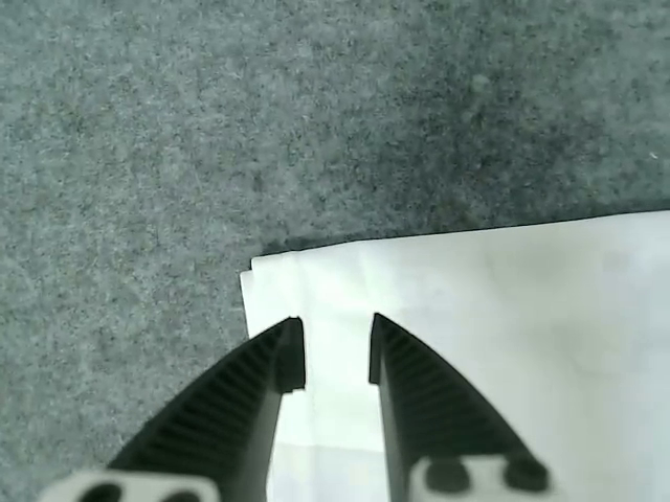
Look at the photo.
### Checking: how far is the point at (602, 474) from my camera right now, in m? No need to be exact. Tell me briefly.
In camera coordinates, the point at (602, 474) has a depth of 0.20 meters.

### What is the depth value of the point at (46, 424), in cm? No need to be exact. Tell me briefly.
The camera sees the point at (46, 424) at a depth of 22 centimeters.

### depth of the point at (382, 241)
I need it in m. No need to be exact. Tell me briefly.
The distance between the lens and the point at (382, 241) is 0.20 meters.

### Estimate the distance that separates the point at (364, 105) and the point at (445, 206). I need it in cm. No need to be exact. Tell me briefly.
distance from the point at (364, 105) to the point at (445, 206) is roughly 5 centimeters

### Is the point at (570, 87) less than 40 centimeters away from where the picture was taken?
yep

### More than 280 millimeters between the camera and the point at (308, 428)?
nope

